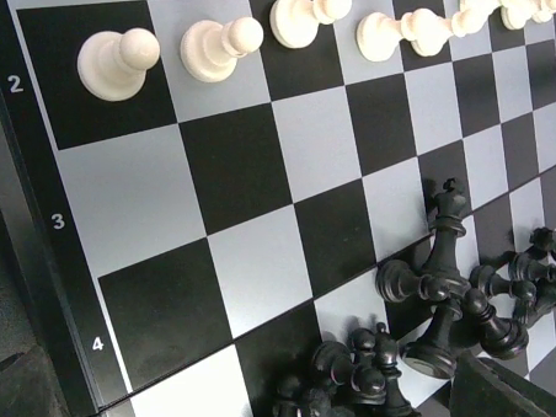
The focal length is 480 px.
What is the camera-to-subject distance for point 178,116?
12.6 cm

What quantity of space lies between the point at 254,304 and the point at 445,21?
0.397 ft

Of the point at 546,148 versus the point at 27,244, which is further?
the point at 546,148

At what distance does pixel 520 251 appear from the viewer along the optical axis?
0.787 ft

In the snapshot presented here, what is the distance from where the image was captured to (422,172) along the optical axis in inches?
7.45

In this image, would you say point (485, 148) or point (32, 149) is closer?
point (32, 149)

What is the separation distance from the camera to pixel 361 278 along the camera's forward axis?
6.71 inches

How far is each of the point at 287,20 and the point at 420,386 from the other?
0.15 metres

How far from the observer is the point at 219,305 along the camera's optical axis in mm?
136

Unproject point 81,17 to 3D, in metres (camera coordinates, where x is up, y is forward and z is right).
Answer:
(0.045, 0.110, -0.046)

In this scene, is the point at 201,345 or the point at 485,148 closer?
the point at 201,345

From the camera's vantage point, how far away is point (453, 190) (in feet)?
0.62

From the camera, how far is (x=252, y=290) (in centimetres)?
14.3

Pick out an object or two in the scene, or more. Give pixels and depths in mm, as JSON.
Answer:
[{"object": "pawns", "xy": [116, 62], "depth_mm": 101}]

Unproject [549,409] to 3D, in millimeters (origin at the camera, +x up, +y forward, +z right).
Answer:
(-28, 70, 38)

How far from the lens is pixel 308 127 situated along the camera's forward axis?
0.15m

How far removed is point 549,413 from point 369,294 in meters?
0.10
